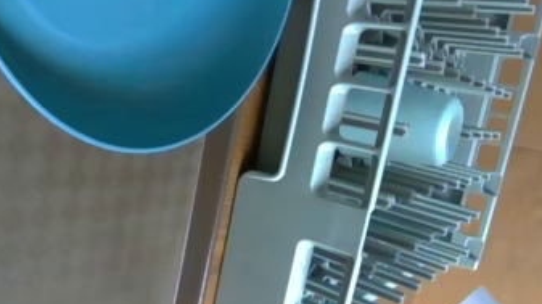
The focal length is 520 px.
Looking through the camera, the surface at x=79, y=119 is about 21.0 cm away.
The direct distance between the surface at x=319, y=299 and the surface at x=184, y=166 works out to 13.7 cm.
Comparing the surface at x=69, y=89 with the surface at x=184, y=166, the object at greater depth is the surface at x=184, y=166.
